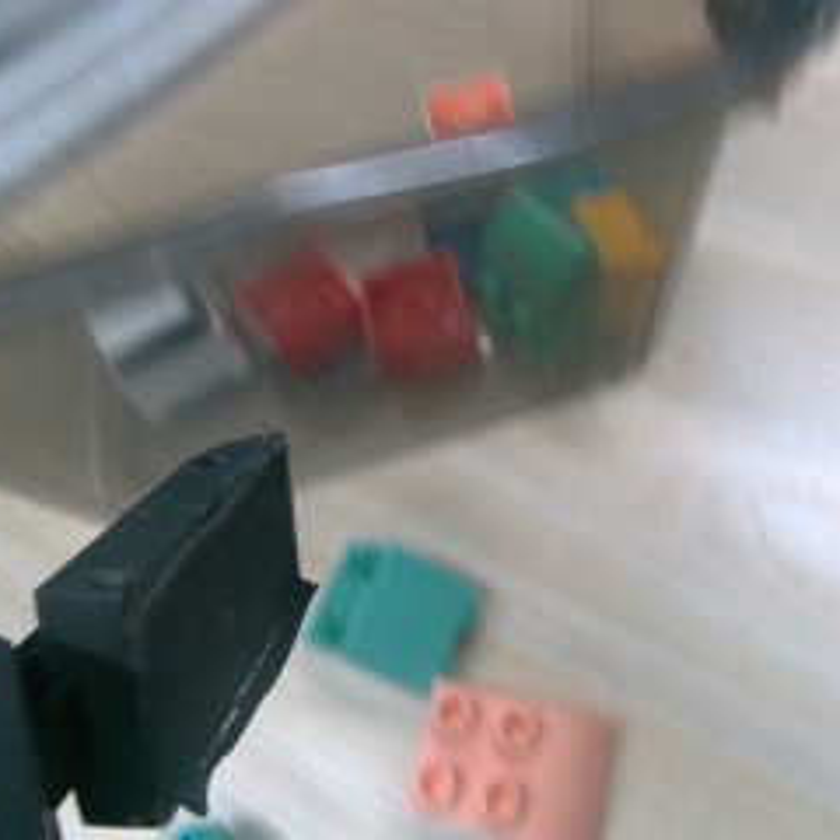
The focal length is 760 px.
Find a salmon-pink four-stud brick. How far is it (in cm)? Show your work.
Location: (509, 771)
Edge pixels: (419, 747), (607, 787)
Size in the image = √((607 − 419)² + (787 − 747)²) = 192 px
Real size ≈ 4.8 cm
Distance = focal length × real size / size in the image = 760 × 4.8 / 192 = 19.0 cm
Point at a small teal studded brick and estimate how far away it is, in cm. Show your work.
Location: (393, 614)
Edge pixels: (365, 671), (422, 559)
Size in the image = √((422 − 365)² + (671 − 559)²) = 126 px
Real size ≈ 3.1 cm
Distance = focal length × real size / size in the image = 760 × 3.1 / 126 = 18.7 cm
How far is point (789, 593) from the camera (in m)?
0.215
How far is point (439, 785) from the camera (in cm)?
18.1
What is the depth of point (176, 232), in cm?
12.3
